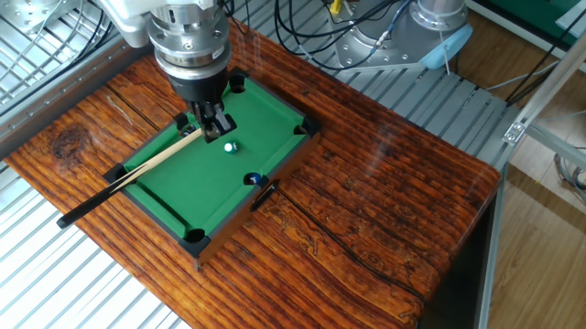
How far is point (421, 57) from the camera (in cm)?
89.5
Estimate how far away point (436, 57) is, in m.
0.866
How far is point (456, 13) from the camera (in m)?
0.801
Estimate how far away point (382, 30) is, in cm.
94.8
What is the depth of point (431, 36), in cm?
84.5
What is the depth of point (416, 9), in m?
0.842
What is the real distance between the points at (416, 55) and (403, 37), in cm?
4.6
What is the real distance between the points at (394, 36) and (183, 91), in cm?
57.2
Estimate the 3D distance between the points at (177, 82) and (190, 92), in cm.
2.0
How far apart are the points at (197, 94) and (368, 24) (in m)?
0.584
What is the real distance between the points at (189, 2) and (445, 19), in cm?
57.3
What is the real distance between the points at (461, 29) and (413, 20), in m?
0.097
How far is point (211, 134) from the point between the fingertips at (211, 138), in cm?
6.7
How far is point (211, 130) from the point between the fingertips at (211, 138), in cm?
8.0
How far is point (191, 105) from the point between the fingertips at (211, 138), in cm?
8.4
